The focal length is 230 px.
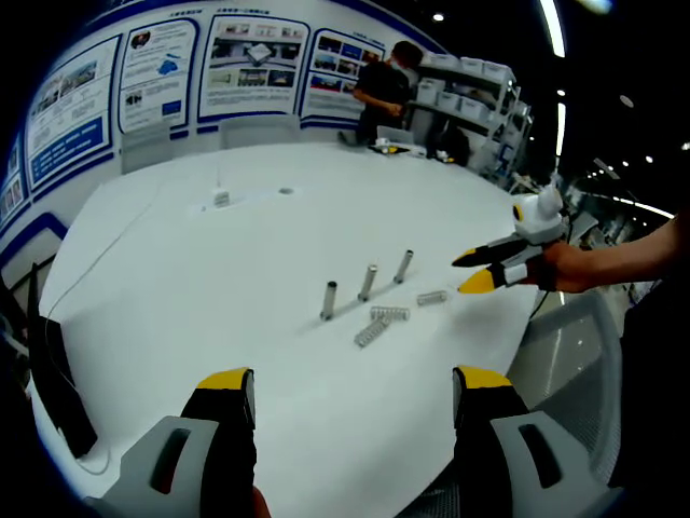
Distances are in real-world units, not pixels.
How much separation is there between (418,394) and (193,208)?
54.0 centimetres

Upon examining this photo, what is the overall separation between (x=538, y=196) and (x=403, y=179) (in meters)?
0.653

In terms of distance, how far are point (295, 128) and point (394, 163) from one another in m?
0.538

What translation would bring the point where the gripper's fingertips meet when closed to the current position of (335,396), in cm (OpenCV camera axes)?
(-1.8, 7.6, 8.8)

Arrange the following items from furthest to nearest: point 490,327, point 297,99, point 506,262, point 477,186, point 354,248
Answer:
point 297,99, point 477,186, point 354,248, point 490,327, point 506,262

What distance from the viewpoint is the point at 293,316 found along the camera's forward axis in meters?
0.271

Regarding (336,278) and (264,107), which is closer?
(336,278)

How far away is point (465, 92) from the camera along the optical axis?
2.475 metres

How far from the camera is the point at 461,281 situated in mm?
392

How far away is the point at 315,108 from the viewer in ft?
6.418

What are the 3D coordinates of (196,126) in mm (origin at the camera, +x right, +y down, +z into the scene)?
(-1305, -1169, 1358)

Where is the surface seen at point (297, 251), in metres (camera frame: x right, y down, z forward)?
(-0.086, -0.020, 0.366)

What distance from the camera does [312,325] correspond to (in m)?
0.266

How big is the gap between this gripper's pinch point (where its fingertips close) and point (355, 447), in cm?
12.4

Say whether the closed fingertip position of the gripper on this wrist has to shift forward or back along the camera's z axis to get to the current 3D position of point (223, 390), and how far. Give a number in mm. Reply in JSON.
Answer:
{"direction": "back", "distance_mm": 39}

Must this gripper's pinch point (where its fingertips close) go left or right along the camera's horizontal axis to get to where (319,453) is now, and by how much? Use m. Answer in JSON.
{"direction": "left", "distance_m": 0.031}

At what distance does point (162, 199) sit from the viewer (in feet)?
1.392

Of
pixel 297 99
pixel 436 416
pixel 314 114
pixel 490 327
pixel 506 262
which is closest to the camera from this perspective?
pixel 436 416

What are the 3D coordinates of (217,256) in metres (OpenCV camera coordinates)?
(-0.212, -0.012, 0.322)

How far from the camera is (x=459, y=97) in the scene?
5.930 feet

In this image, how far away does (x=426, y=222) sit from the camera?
0.551 m

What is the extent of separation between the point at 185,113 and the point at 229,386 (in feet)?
7.081

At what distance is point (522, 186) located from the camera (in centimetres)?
392.0

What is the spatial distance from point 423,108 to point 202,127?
2550 millimetres

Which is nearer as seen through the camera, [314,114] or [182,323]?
[182,323]

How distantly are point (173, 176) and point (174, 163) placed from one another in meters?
0.194

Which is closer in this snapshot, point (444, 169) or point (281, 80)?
point (444, 169)
